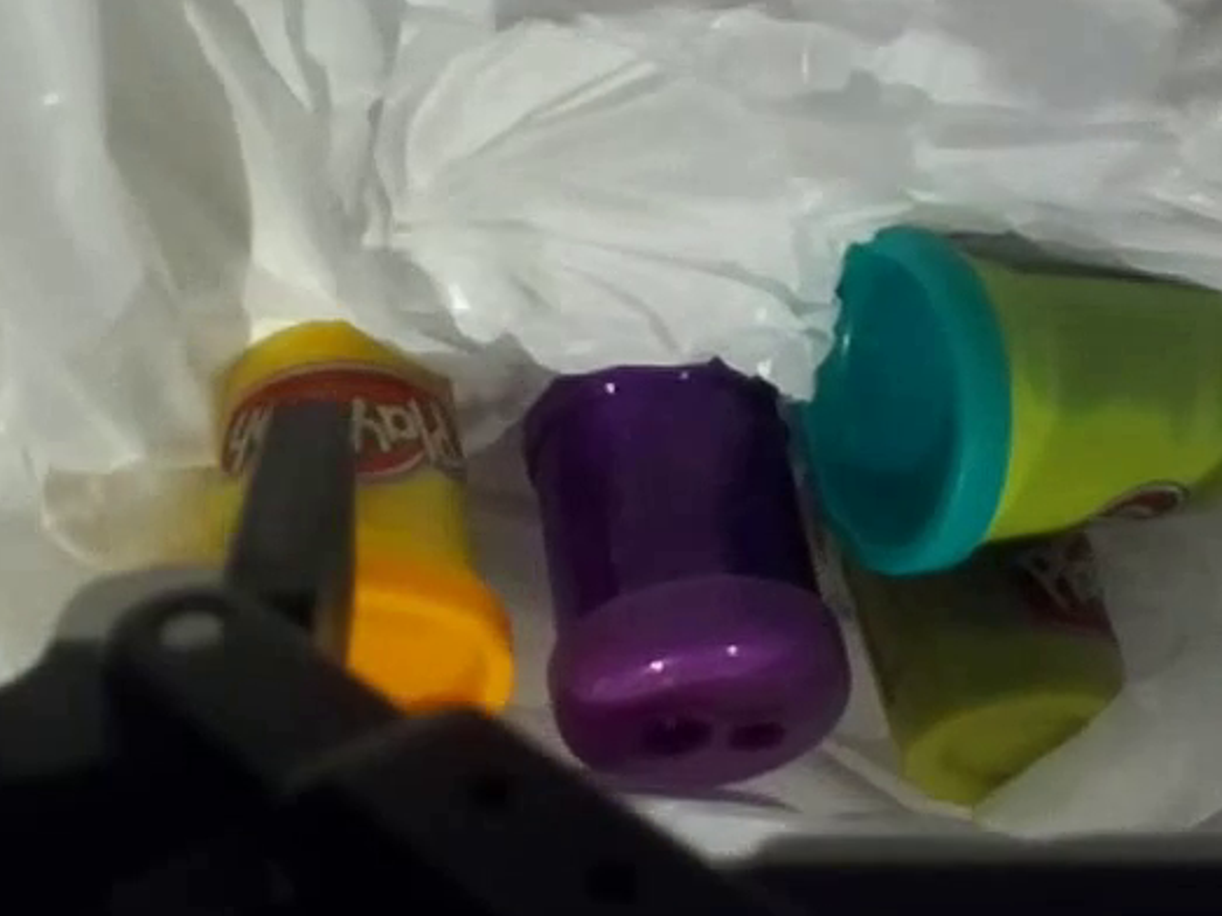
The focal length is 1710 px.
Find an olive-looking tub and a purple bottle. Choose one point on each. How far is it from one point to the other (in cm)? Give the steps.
Olive-looking tub: pixel (989, 704), depth ≈ 25.6 cm
Purple bottle: pixel (681, 522), depth ≈ 25.6 cm
Offset in the image plane ≈ 5.3 cm
Depth offset = 25.6 - 25.6 = 0.0 cm
Total distance = √(offset in the image plane² + depth offset²) = √(5.3² + 0.0²) = 5.3 cm
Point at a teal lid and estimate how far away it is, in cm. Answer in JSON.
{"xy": [907, 403], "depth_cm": 24.7}
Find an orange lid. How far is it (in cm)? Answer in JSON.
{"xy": [428, 636], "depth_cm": 24.2}
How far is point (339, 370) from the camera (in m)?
0.26
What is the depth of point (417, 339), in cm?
26.6
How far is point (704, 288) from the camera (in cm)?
26.2
